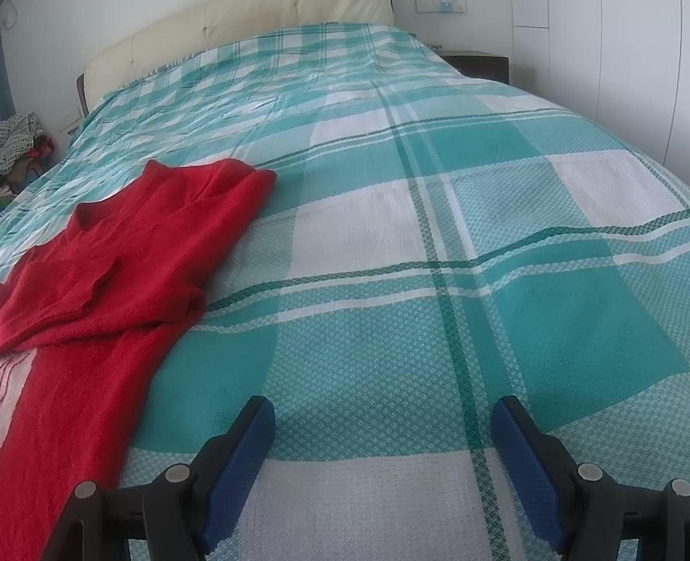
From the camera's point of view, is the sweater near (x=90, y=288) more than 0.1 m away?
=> Yes
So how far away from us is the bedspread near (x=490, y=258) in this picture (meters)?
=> 0.159
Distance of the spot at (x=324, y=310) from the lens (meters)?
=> 0.159
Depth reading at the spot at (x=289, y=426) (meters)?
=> 0.116
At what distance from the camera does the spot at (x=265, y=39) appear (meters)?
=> 1.158
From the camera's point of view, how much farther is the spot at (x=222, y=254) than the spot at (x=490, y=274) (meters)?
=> 0.056
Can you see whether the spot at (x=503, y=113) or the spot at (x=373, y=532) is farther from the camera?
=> spot at (x=503, y=113)
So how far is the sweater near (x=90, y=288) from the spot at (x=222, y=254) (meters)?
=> 0.105
